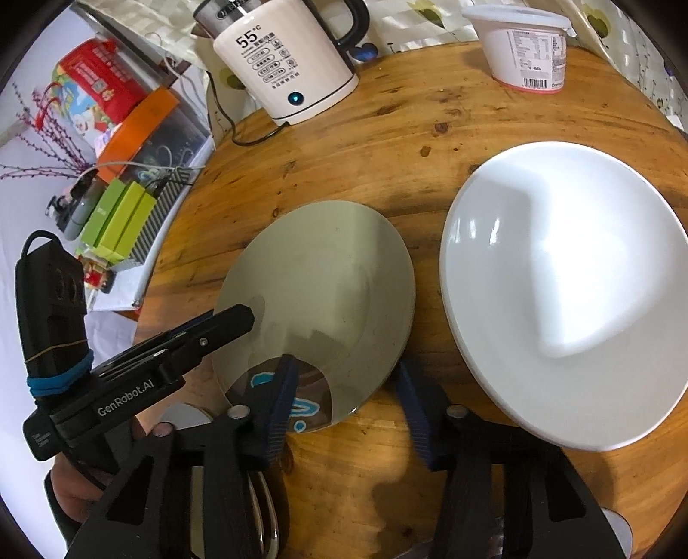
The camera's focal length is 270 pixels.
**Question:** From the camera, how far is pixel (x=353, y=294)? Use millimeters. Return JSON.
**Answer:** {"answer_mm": 148}

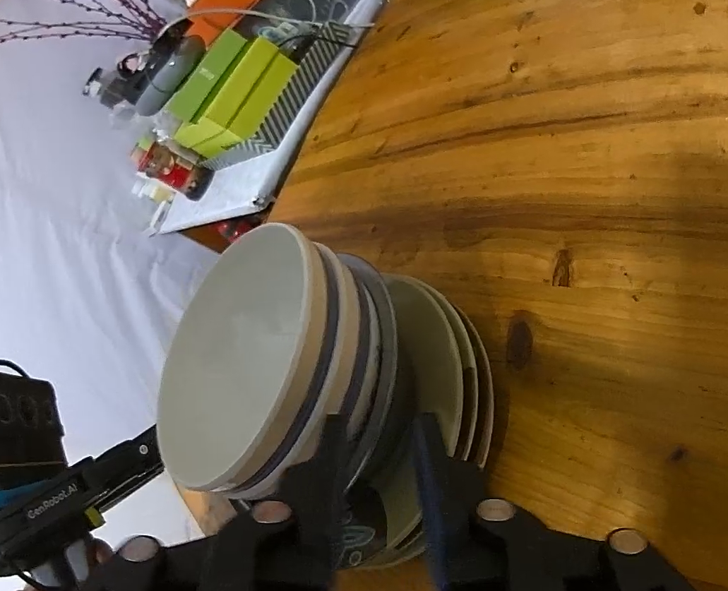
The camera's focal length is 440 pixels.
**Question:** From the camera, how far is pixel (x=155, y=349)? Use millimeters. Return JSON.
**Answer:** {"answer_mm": 1143}

